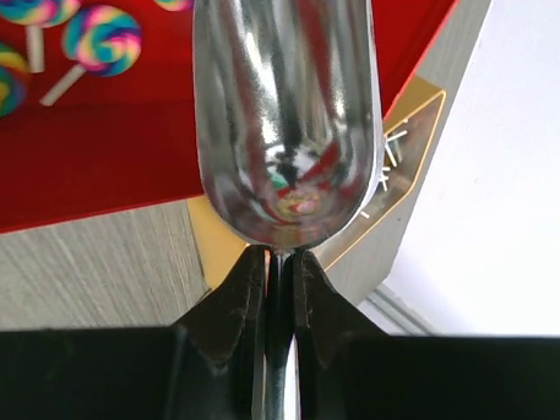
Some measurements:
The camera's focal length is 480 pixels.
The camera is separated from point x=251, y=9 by 120 mm.
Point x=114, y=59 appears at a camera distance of 174 mm.
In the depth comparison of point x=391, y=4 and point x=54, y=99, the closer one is point x=54, y=99.
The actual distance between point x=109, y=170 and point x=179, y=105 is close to 63 mm.
